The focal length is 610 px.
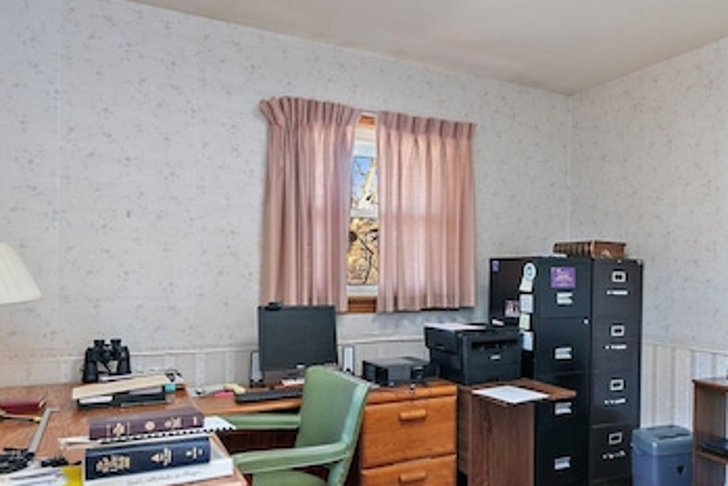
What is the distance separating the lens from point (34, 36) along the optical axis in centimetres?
320

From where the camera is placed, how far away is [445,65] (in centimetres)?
390

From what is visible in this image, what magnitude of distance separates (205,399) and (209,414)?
27 centimetres

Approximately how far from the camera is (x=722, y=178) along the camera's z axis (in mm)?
3112

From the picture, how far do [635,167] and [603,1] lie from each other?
127cm

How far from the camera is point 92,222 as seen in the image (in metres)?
3.25

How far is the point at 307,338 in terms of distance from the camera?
327cm

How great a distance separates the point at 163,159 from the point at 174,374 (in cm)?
110

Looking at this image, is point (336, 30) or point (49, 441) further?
point (336, 30)

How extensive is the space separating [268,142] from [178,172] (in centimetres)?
48

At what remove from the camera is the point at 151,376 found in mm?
2835

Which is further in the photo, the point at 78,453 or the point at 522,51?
the point at 522,51

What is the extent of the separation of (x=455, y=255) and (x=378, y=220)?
547 mm

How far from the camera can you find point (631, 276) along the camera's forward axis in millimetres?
3485

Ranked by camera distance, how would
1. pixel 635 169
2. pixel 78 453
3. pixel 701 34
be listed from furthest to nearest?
1. pixel 635 169
2. pixel 701 34
3. pixel 78 453

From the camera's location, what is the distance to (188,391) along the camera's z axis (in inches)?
120

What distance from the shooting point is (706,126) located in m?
3.23

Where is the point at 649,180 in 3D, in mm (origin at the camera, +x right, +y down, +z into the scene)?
(1800, -400, 3597)

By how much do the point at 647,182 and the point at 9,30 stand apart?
11.2 ft

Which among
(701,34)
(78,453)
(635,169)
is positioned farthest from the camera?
(635,169)

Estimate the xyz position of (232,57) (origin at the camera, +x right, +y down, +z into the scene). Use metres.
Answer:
(-0.66, -0.98, 3.51)

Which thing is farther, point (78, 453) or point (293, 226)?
point (293, 226)

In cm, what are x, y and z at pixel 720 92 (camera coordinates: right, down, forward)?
(199, -85, 314)
